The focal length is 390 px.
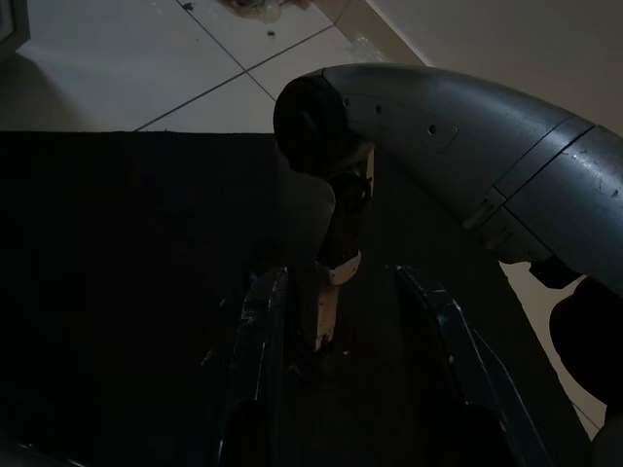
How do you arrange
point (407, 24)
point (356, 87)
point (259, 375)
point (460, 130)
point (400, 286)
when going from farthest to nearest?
point (407, 24), point (356, 87), point (460, 130), point (400, 286), point (259, 375)

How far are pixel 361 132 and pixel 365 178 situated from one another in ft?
0.191

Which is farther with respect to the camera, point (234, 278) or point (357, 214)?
point (234, 278)

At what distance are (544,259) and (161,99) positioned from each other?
61.0 centimetres

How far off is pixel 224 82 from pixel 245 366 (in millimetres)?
743

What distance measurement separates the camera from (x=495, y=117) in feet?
0.743

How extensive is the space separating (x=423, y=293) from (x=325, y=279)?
35.5 cm

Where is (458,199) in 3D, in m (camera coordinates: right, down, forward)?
(0.093, -0.021, 0.250)

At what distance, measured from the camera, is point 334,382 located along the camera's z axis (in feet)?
1.848

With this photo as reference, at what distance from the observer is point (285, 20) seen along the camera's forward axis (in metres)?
0.891

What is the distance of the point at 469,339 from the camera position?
2.97 inches

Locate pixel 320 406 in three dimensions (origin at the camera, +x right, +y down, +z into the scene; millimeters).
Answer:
(9, 241, 538)

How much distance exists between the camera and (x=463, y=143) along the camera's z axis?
0.238 metres

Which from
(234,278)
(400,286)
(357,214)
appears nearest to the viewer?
(400,286)

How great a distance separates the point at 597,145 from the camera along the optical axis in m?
0.196

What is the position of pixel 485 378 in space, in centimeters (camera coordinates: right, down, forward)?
(3.0, 2.6, 6.8)

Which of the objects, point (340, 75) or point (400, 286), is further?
point (340, 75)

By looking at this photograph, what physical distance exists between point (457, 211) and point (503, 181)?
41mm

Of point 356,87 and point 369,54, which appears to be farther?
point 369,54

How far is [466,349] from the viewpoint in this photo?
7.3 cm

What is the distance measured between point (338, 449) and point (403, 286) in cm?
50.9

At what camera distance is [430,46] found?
35.86 inches

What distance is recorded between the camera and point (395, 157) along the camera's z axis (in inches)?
11.58
